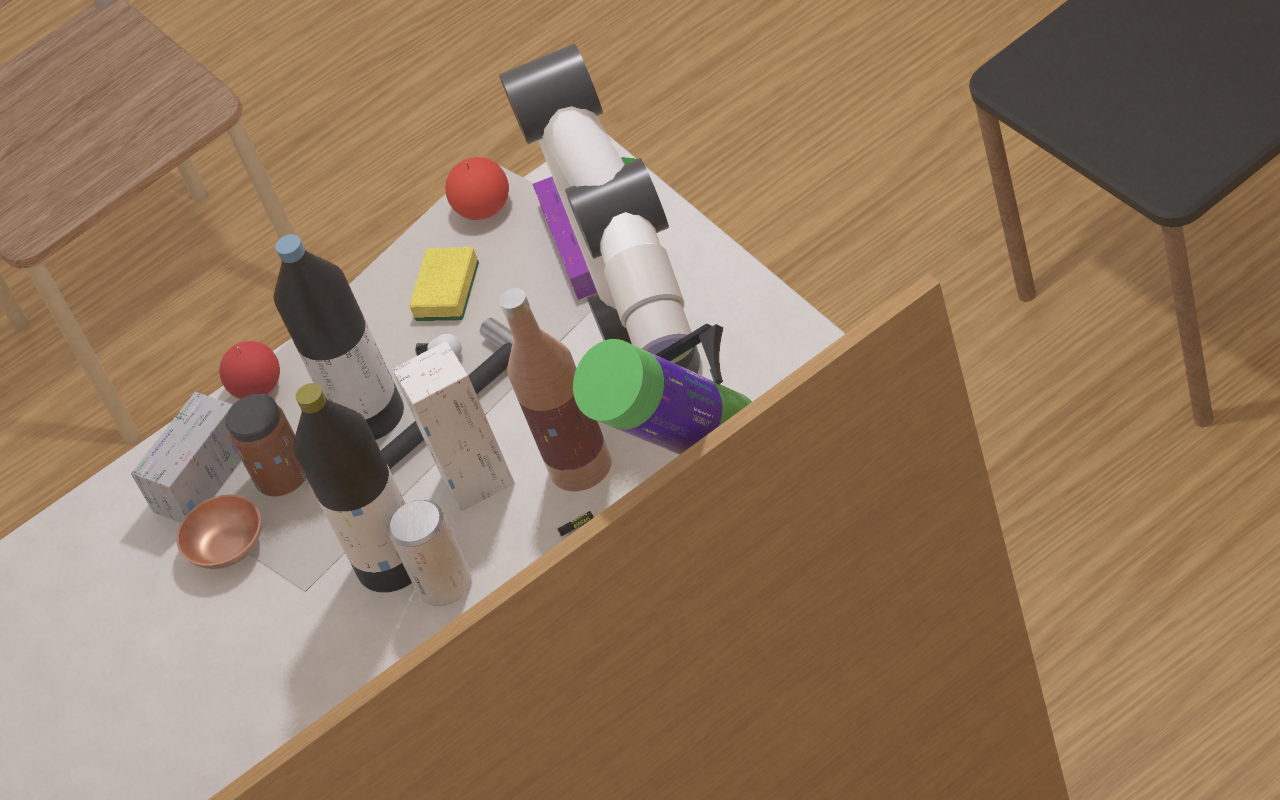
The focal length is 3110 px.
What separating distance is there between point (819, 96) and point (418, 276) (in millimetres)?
1444

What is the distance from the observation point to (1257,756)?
416.1cm

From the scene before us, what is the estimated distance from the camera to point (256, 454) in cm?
368.6

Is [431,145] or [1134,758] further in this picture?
[431,145]

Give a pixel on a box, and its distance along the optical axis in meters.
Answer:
(188, 459), 3.720 meters

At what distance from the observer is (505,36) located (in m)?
5.458

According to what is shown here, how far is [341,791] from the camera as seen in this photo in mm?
3241

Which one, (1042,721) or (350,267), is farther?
(350,267)

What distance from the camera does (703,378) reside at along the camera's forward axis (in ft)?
10.979

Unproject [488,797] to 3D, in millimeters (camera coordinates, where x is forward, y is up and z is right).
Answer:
(3393, -433, -165)

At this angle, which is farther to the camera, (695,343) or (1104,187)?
(1104,187)

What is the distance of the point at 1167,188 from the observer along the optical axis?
13.870 ft

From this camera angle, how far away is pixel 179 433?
3751 millimetres

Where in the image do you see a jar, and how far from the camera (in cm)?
(265, 444), 367.6 cm

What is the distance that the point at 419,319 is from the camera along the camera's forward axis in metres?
3.882

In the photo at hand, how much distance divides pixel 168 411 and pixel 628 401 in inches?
78.36

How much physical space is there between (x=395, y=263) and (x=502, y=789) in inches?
32.96

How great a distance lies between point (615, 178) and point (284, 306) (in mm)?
435

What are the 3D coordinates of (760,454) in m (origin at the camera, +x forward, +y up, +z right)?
(3.347, -0.059, 0.130)
